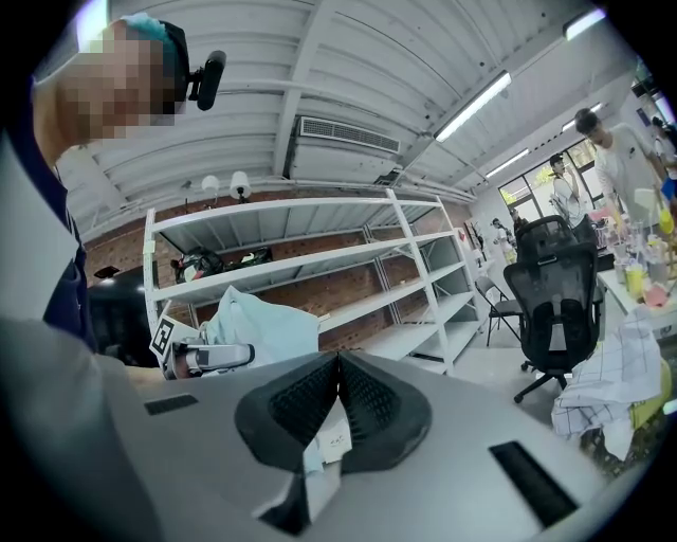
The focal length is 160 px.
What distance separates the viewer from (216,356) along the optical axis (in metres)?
0.17

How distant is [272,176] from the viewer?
61.93 inches

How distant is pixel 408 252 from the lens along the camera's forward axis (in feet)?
4.89

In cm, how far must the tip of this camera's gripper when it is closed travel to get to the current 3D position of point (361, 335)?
169.4

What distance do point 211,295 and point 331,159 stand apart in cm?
172.4

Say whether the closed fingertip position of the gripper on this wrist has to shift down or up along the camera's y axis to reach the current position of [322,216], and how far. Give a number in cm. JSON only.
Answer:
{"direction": "up", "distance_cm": 53.7}

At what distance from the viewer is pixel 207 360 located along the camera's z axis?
161mm

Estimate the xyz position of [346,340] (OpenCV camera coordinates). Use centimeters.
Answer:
(6.8, 71.0, 158.2)

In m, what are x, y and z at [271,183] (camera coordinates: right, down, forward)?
(-0.742, -0.957, 1.530)

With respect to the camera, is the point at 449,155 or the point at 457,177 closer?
the point at 449,155

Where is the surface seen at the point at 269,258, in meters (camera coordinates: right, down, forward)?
(-0.433, -0.080, 0.934)

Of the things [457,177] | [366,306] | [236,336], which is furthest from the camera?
[457,177]

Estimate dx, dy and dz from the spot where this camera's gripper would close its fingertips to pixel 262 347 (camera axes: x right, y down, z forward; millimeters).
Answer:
(-96, 49, 85)

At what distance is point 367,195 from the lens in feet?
7.31

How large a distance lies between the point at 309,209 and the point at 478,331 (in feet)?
8.30

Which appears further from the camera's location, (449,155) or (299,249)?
(449,155)

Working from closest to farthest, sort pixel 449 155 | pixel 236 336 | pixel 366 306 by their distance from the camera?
pixel 236 336 < pixel 366 306 < pixel 449 155

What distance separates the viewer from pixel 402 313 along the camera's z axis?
195.8 centimetres

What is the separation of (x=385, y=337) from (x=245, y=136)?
2456 millimetres

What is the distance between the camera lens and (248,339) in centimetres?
19.6

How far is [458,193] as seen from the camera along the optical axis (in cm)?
310.8

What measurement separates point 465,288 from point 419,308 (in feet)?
2.37

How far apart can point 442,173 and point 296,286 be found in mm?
3708

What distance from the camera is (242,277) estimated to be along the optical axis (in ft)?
2.56

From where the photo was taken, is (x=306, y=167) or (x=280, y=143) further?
(x=306, y=167)

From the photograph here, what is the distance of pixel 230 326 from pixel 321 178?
1.98 m

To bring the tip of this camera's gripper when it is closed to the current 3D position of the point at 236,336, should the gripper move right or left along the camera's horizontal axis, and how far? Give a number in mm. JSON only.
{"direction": "left", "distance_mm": 142}
